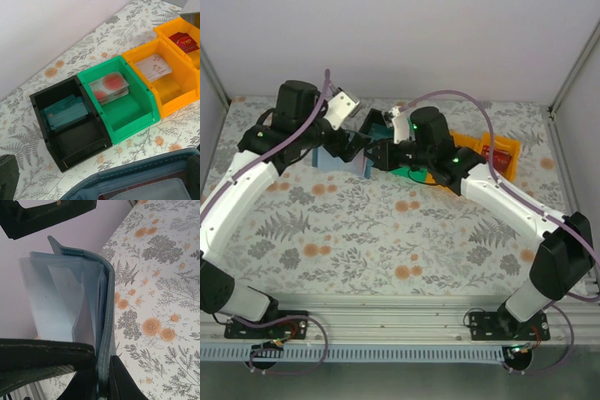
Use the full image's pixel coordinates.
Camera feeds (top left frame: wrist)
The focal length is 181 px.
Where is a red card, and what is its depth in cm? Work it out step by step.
Location: (184, 41)
Edge pixels: (175, 33), (194, 50)
Apparent size = sqrt((194 - 175)^2 + (50 - 33)^2) = 25 px
Real size ≈ 7.6 cm
Distance = focal length * real size / apparent size = 181 * 7.6 / 25 = 55.0 cm
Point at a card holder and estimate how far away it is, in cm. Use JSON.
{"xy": [147, 173], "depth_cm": 10.2}
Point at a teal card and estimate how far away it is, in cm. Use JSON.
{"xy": [65, 113], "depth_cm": 44.3}
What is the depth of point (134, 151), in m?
0.402
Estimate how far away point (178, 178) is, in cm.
9.9
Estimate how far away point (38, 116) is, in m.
0.383
